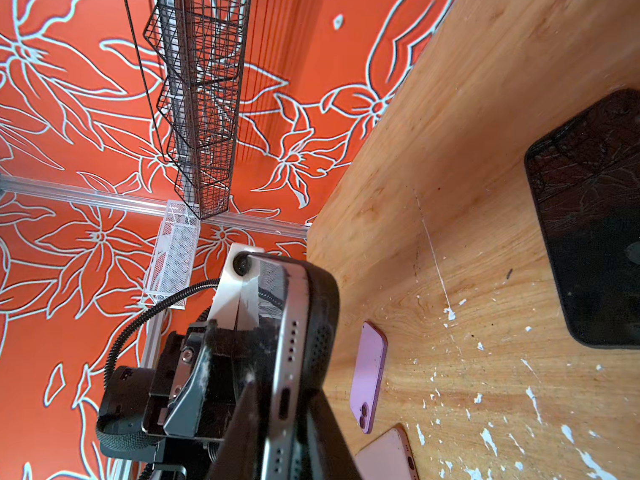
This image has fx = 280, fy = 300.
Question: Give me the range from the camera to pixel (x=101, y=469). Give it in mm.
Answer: Pixel (x=101, y=469) appears at a camera distance of 602mm.

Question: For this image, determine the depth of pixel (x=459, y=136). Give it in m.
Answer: The distance between the lens and pixel (x=459, y=136) is 0.359m.

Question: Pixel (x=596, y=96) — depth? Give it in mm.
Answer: From the viewpoint of this photo, pixel (x=596, y=96) is 234mm away.

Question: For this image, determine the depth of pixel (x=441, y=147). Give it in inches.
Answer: In this image, the depth of pixel (x=441, y=147) is roughly 15.1in.

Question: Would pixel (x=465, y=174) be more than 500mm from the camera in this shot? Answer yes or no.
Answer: no

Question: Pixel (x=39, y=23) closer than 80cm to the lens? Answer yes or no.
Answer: yes

